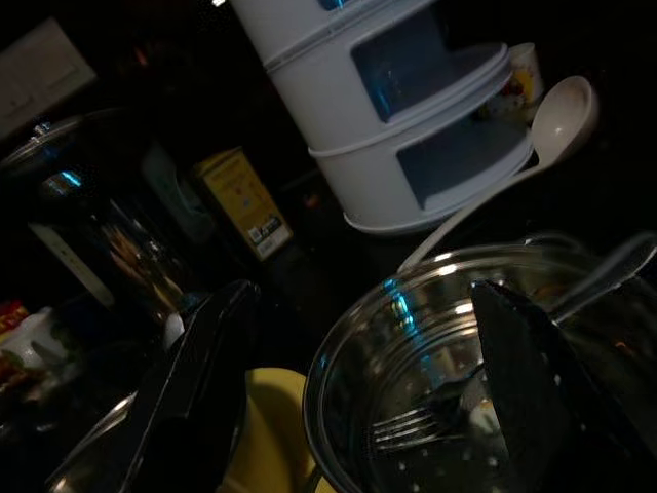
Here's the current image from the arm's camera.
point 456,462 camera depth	0.206 m
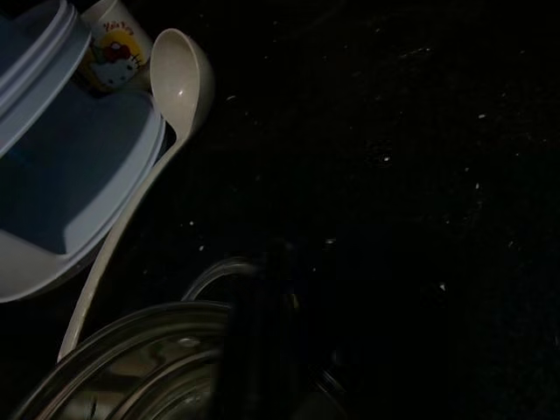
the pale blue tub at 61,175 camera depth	0.328 m
